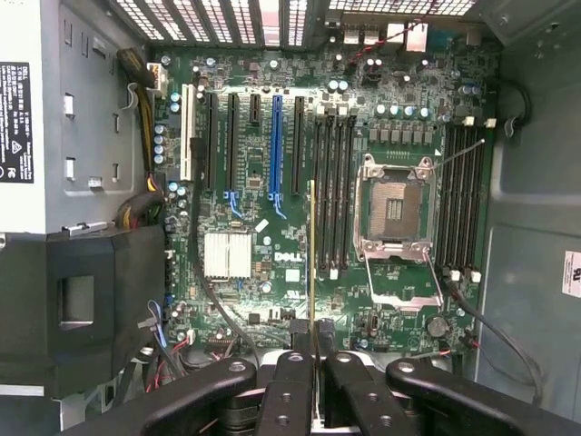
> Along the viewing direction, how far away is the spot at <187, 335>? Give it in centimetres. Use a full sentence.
The distance from the camera to the spot at <187, 335> is 35.0 centimeters.
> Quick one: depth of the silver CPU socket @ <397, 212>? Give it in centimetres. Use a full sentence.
By my estimate, the silver CPU socket @ <397, 212> is 34.3 centimeters from the camera.
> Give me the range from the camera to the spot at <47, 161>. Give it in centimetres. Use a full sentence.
Looking through the camera, the spot at <47, 161> is about 19.9 centimeters away.
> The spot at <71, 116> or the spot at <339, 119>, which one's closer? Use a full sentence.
Of the spot at <71, 116> and the spot at <339, 119>, the one nearer the lens is the spot at <71, 116>.
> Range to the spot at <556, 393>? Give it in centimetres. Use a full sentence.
From the lens, the spot at <556, 393> is about 25.0 centimeters away.
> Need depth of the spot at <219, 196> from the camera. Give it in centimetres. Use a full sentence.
Seen from the camera, the spot at <219, 196> lies at a depth of 34.2 centimeters.
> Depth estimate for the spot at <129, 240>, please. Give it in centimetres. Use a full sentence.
Relative to the camera, the spot at <129, 240> sits at a depth of 25.3 centimeters.
